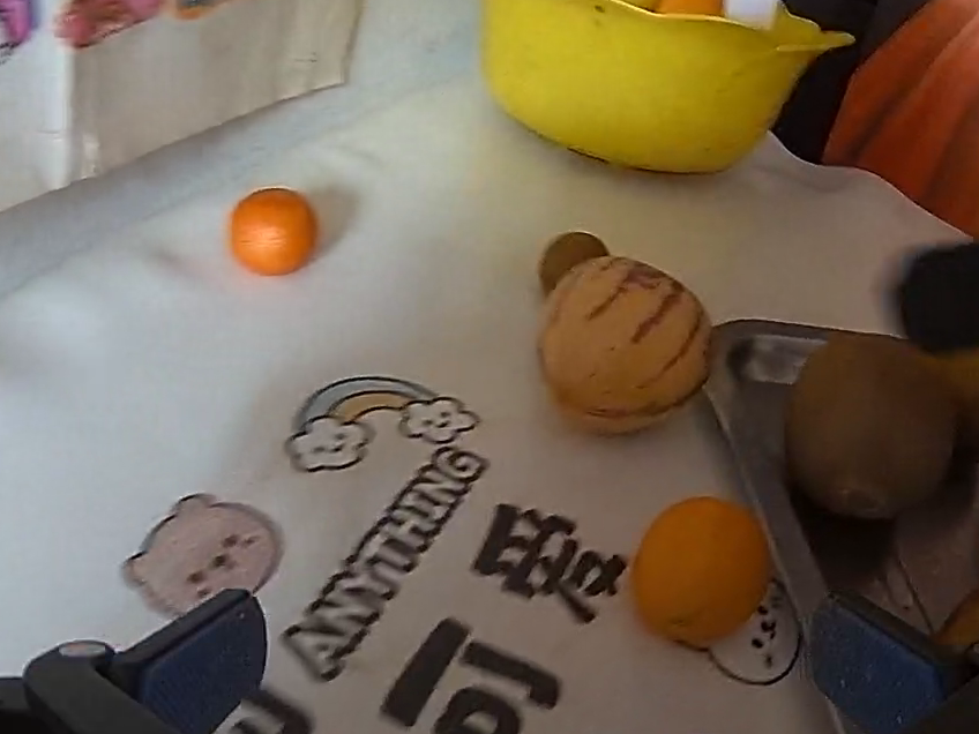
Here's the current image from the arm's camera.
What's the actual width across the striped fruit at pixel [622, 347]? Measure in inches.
1.9 in
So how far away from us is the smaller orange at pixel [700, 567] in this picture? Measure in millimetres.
190 mm
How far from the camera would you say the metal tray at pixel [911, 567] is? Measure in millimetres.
240 mm
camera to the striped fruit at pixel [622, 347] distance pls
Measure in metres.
0.236 m
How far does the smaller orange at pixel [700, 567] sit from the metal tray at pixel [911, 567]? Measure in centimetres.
9.3 cm
